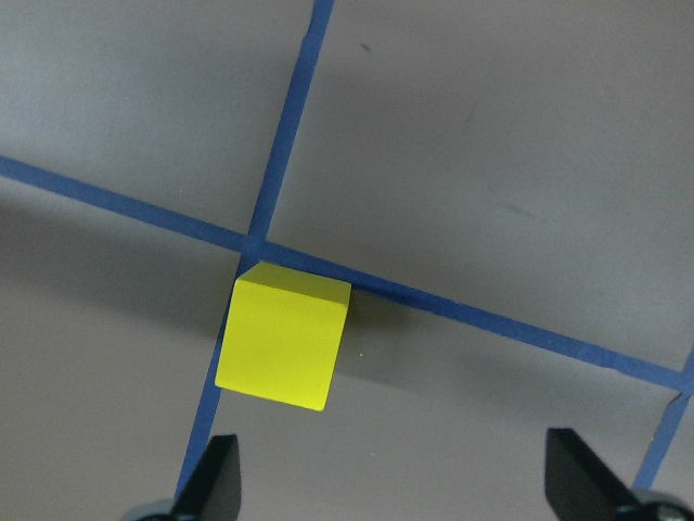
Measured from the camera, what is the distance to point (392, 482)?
275mm

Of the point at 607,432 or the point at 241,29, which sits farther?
the point at 607,432

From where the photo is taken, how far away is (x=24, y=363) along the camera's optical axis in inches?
10.68

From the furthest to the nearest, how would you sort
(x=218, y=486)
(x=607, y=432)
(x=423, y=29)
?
(x=607, y=432) > (x=423, y=29) > (x=218, y=486)

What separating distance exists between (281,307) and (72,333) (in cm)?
13.6

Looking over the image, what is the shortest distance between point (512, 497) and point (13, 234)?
302 millimetres

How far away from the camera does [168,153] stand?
0.836ft

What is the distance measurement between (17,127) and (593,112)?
0.950 ft

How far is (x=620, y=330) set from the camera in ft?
0.855

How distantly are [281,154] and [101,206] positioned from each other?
9.7 cm

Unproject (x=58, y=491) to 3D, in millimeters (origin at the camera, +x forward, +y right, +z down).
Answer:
(281, -166, 130)

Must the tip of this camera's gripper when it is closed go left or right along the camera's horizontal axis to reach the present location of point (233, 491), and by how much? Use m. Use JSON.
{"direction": "left", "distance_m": 0.045}

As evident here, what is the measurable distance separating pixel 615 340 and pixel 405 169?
0.141 meters

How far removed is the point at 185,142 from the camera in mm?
254

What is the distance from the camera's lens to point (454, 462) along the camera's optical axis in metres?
0.272

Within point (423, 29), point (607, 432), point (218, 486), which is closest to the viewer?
point (218, 486)

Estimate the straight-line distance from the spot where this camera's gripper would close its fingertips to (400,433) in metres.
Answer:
0.117

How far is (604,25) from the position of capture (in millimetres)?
241

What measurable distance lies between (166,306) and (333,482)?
0.432ft

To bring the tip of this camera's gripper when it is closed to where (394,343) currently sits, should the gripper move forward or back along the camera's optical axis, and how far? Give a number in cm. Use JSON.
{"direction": "forward", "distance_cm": 10.4}

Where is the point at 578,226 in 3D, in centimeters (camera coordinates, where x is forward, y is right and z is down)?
(25.4, 11.5, -1.7)

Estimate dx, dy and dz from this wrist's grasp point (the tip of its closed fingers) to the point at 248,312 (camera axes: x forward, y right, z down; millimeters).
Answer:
(49, -55, -37)

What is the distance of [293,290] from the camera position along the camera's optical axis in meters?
0.212

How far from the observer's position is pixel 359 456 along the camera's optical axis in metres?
0.273

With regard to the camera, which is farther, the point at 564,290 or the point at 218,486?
the point at 564,290

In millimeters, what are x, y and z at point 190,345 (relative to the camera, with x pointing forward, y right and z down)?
(267, -86, 46)

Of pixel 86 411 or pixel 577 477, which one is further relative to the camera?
pixel 86 411
